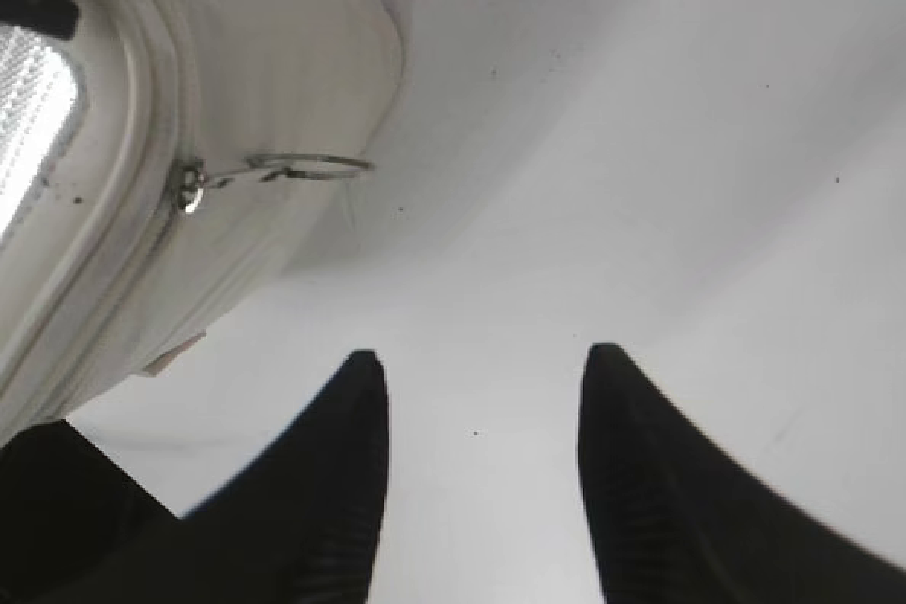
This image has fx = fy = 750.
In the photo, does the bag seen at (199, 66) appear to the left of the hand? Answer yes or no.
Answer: yes
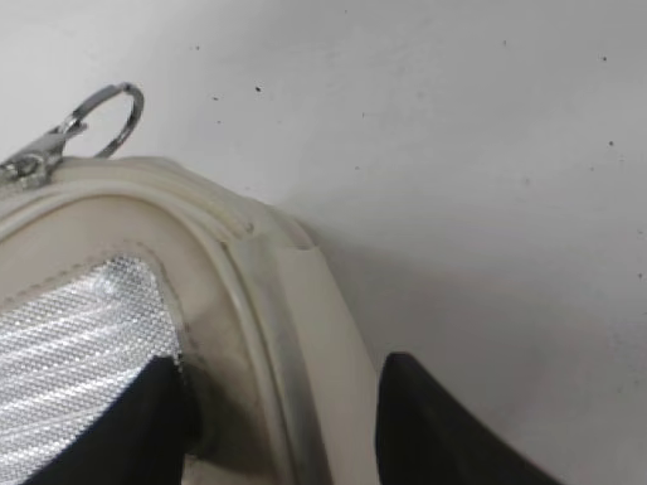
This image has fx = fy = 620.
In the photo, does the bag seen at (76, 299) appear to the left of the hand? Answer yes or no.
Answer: yes
